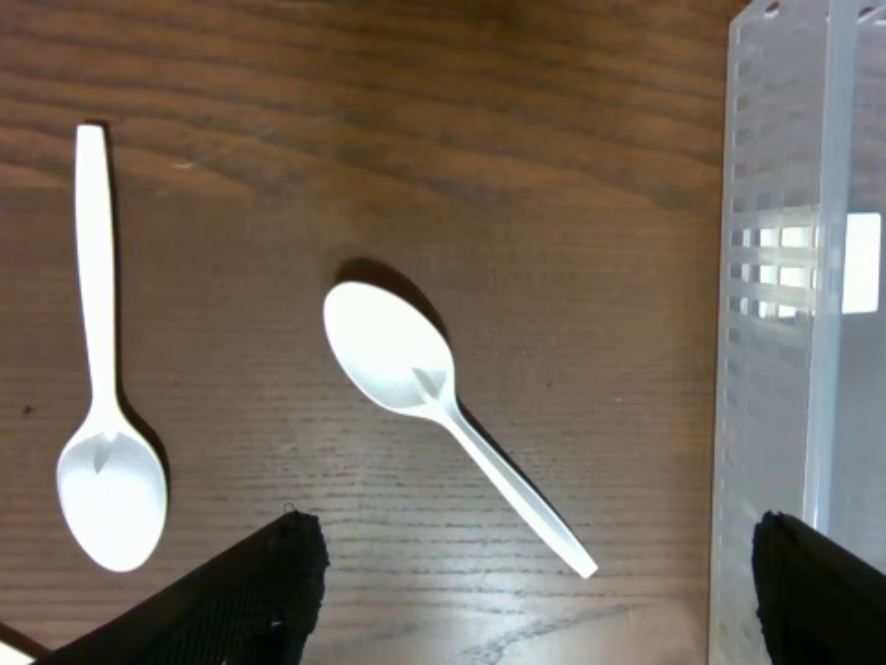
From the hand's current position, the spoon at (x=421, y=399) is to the left.
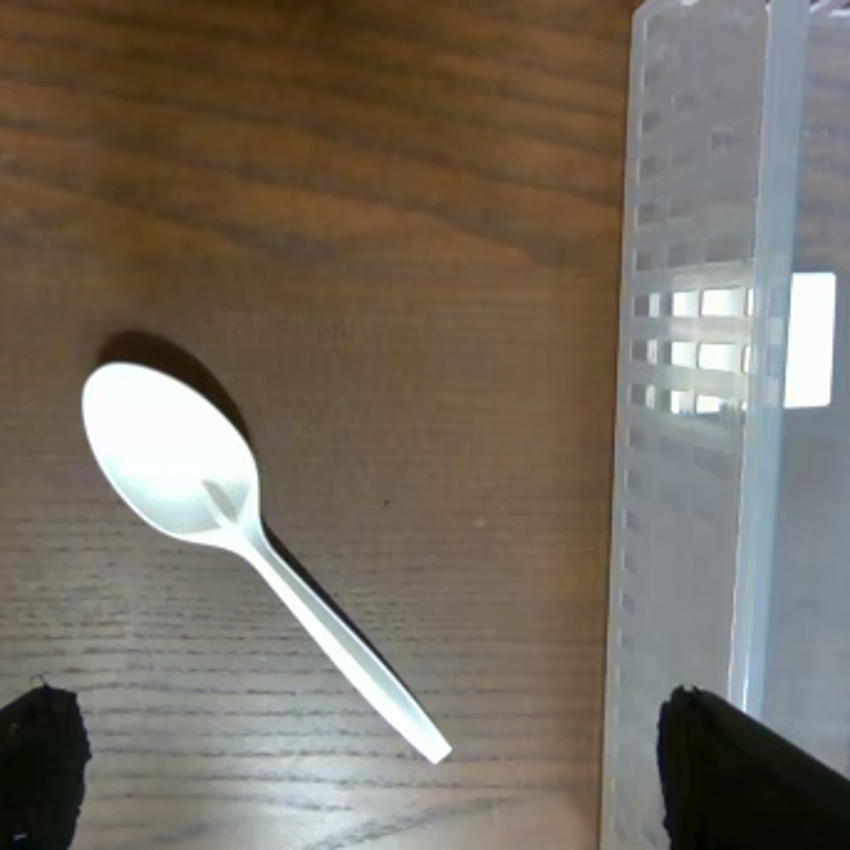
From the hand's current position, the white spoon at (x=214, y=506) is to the left.
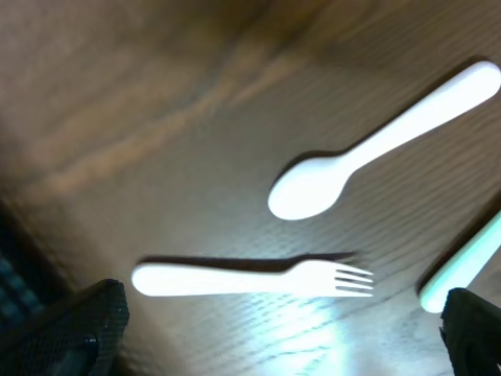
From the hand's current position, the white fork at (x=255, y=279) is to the left.
